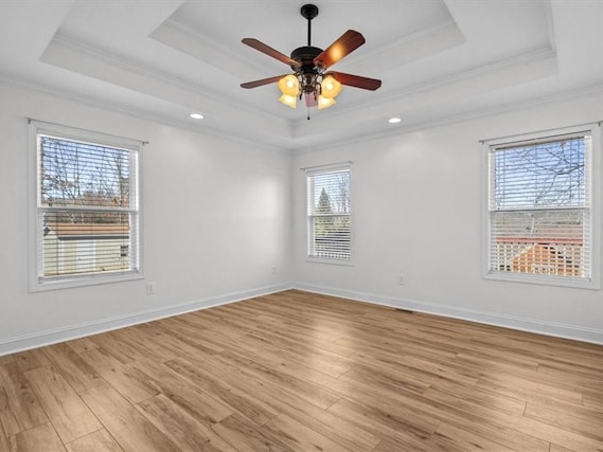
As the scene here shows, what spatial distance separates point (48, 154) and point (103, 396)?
251 centimetres

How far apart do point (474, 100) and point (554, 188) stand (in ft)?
4.19

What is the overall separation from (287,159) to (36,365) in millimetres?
4349

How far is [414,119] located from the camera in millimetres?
4190

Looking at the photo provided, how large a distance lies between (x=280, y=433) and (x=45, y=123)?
3.60m

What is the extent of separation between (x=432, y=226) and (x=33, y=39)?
4.34m

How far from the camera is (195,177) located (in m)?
4.62

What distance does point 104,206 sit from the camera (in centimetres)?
383

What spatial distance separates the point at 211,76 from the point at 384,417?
357cm

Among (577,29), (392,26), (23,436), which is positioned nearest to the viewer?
(23,436)

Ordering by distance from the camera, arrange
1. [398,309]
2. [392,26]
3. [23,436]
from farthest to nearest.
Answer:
[398,309] > [392,26] > [23,436]

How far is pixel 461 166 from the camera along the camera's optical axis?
4.03 metres

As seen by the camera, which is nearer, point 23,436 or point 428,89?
point 23,436

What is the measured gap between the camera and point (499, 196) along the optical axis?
3803 millimetres

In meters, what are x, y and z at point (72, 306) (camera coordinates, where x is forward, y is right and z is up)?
(3.58, -2.38, -0.84)

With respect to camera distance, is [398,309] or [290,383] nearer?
[290,383]

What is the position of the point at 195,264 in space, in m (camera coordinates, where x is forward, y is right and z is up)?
(4.64, -1.45, -0.52)

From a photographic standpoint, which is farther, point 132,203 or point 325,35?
point 132,203

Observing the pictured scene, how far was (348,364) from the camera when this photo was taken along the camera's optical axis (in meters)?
2.76

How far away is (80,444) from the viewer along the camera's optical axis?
72.3 inches

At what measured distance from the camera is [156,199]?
13.9 feet

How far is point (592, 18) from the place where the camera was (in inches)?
84.9

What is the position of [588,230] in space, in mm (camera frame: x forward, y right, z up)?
(3248, 2899, -42)
